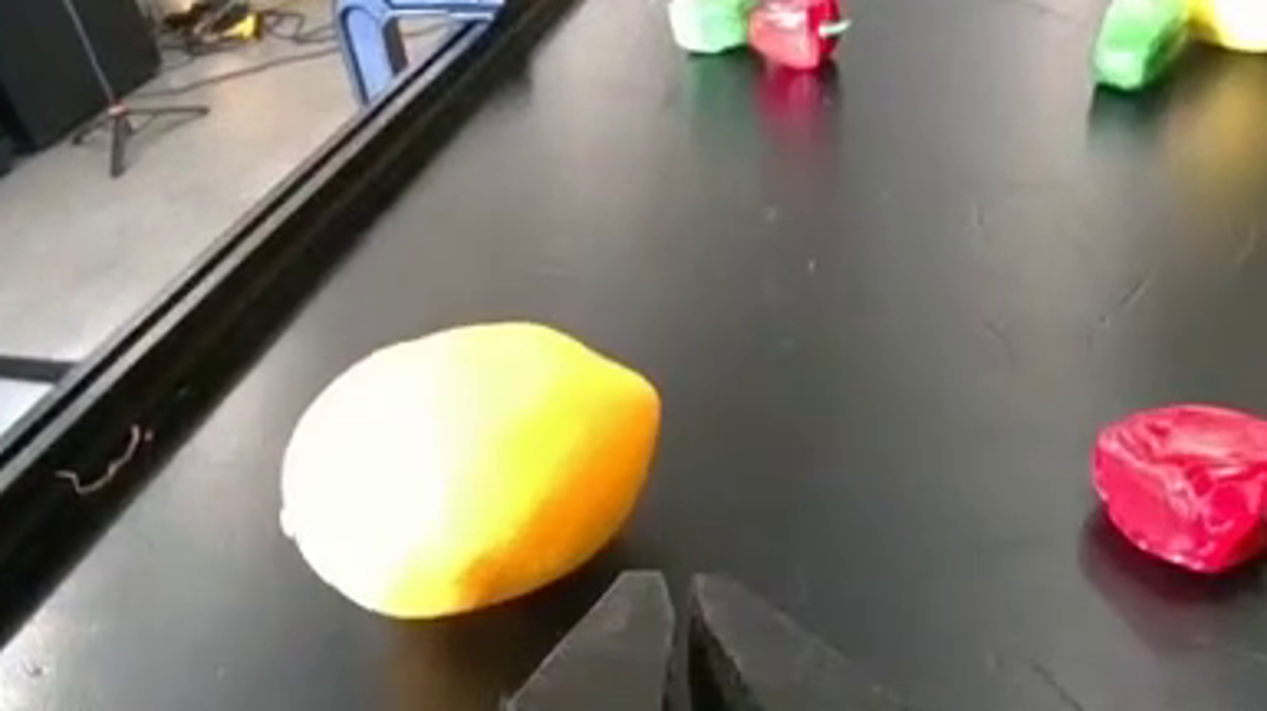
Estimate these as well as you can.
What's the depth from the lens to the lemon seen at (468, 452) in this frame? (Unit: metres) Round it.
0.20 metres
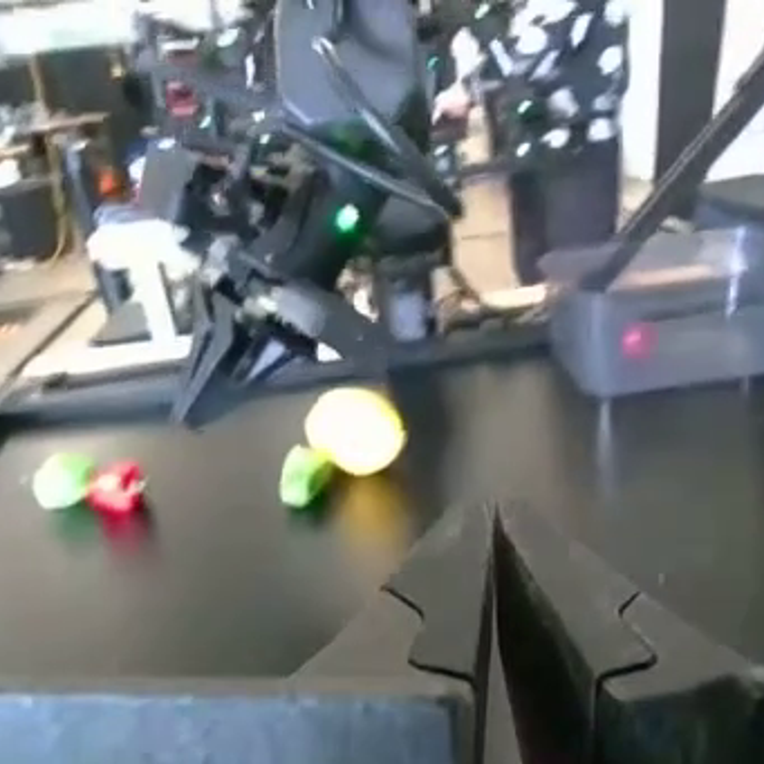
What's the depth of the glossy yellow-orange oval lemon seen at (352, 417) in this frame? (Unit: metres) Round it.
0.47 metres
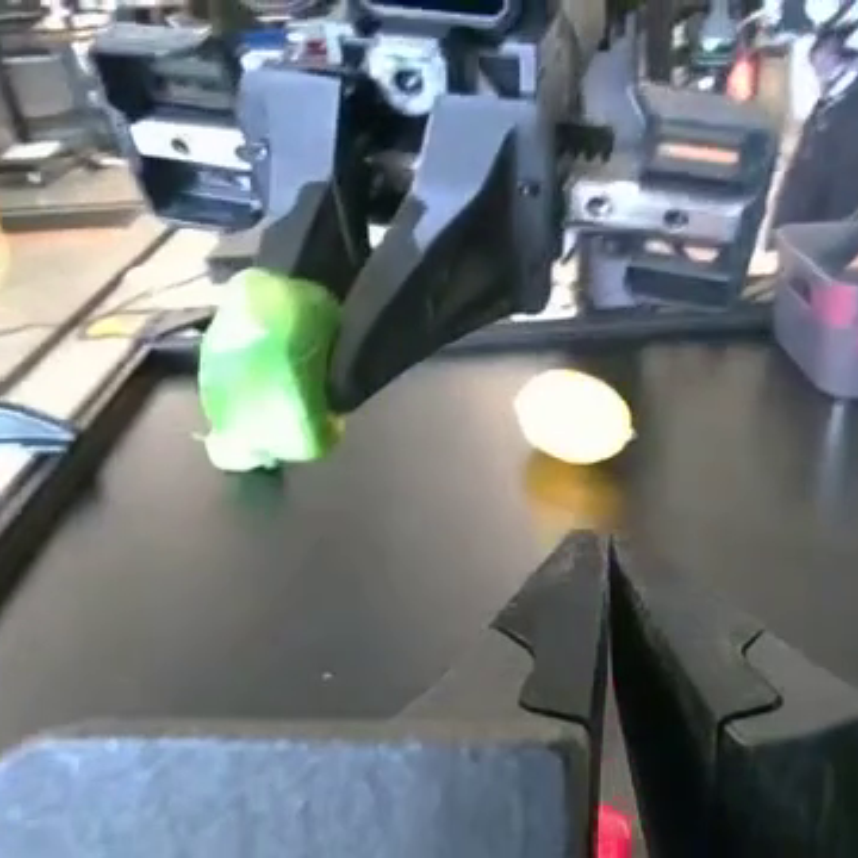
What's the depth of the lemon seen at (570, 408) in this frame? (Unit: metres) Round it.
0.44 metres
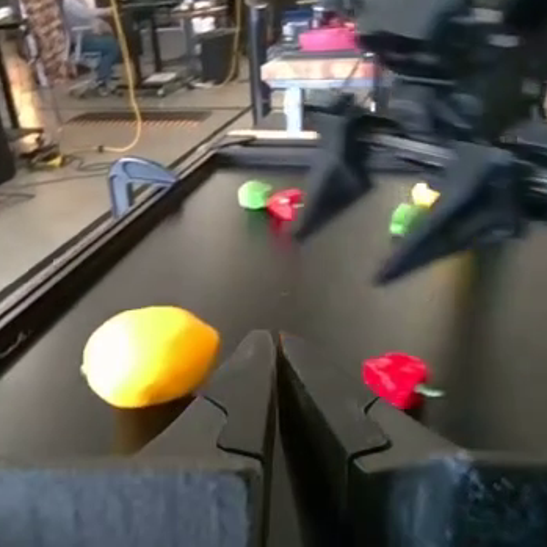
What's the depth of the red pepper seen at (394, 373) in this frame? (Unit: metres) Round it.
0.29 metres
